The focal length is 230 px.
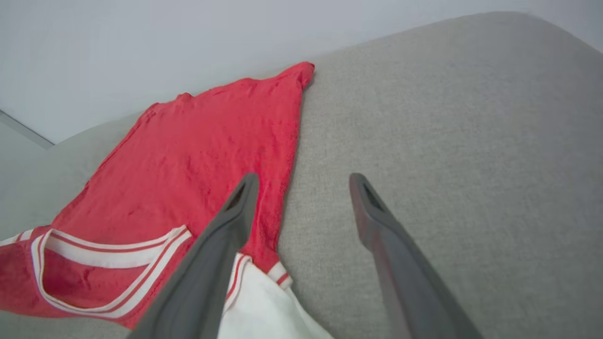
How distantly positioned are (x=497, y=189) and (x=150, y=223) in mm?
326

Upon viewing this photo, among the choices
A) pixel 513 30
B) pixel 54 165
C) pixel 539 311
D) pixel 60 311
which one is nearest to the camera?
pixel 539 311

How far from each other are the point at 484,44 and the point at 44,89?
3.539 feet

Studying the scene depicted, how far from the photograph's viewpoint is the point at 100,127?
1.727 feet

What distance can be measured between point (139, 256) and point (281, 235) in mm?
149

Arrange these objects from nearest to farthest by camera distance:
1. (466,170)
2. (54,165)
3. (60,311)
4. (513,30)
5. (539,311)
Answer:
(539,311)
(466,170)
(60,311)
(513,30)
(54,165)

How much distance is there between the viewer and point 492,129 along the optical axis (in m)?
0.200

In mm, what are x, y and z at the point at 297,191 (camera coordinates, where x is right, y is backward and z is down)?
(-2, -218, 23)

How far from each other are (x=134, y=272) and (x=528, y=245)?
0.322 meters

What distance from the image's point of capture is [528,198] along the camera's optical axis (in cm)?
16.1

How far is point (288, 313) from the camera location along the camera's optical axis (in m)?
0.152

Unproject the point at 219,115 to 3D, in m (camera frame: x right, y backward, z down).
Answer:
(-0.119, -0.340, -0.077)

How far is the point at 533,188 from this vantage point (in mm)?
163

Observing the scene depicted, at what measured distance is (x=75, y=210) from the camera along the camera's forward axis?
306 mm

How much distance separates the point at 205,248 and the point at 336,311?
0.417 feet

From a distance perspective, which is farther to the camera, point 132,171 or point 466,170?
point 132,171

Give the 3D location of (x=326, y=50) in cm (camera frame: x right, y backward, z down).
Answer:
(6.5, -55.2, -28.2)

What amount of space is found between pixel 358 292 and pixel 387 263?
0.361ft

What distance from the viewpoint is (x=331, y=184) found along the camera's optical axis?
0.693 ft

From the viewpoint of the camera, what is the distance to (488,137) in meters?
0.196

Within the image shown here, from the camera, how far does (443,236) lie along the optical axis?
0.163m

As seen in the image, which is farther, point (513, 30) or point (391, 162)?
point (513, 30)

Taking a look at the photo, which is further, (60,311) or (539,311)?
(60,311)
